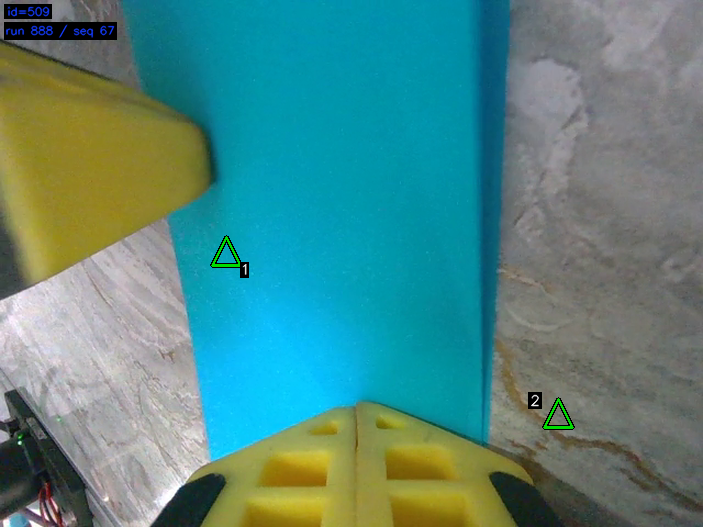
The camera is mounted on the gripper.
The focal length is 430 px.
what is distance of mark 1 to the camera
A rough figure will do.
approx. 4 inches
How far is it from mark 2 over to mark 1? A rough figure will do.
approx. 3 inches
